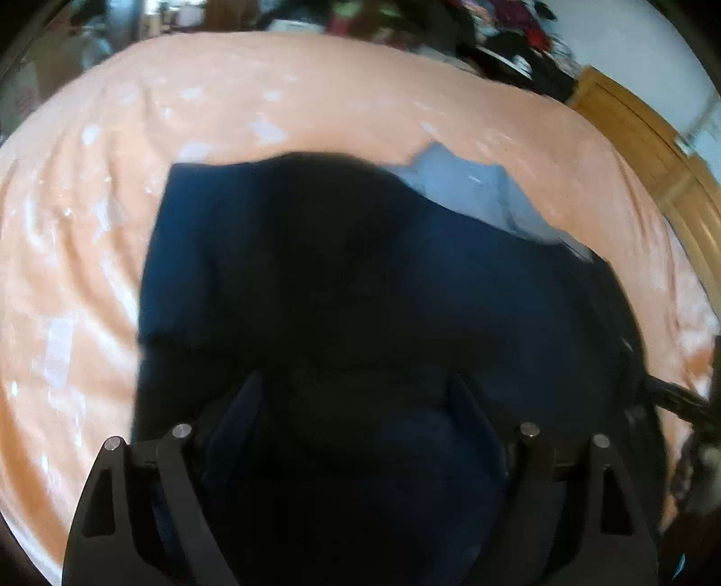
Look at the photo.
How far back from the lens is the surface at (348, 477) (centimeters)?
9.0 centimeters
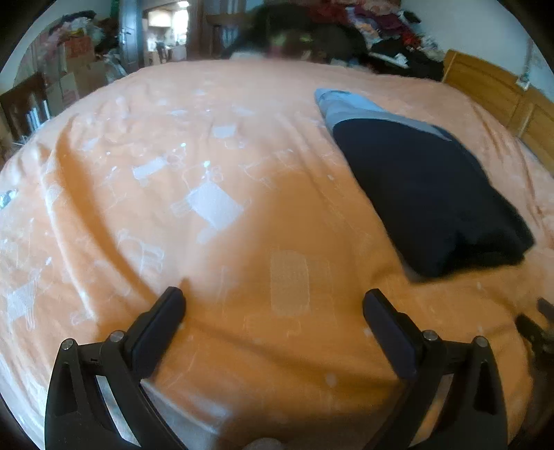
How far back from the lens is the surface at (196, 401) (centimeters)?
6.3 centimeters
